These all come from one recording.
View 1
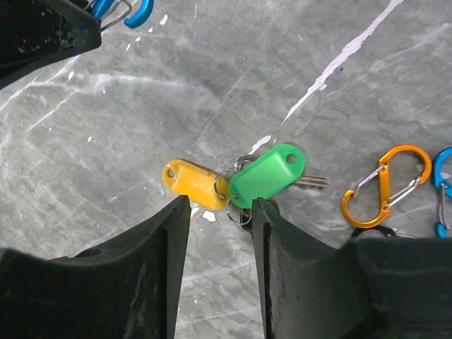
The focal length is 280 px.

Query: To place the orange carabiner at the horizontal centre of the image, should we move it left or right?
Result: left
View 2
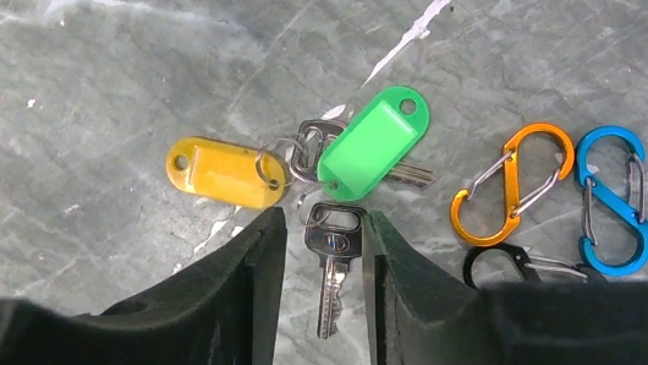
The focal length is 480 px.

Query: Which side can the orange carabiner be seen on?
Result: right
